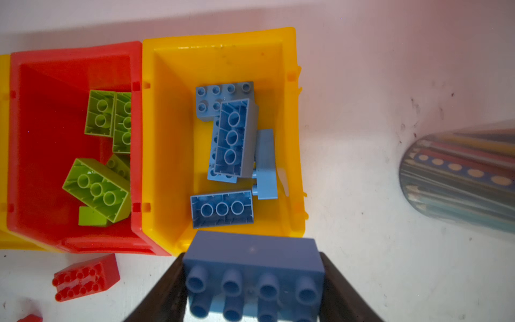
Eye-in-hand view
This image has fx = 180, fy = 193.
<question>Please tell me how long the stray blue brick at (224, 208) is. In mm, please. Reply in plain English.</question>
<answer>Physically, the stray blue brick at (224, 208) is about 64 millimeters in length.</answer>
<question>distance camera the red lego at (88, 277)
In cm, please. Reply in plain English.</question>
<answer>The red lego at (88, 277) has a depth from the camera of 21 centimeters.</answer>
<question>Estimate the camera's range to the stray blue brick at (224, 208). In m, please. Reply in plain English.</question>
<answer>The depth of the stray blue brick at (224, 208) is 0.19 meters.</answer>
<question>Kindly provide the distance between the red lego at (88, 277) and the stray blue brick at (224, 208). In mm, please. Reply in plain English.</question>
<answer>A string stretched from the red lego at (88, 277) to the stray blue brick at (224, 208) would measure 180 millimeters.</answer>
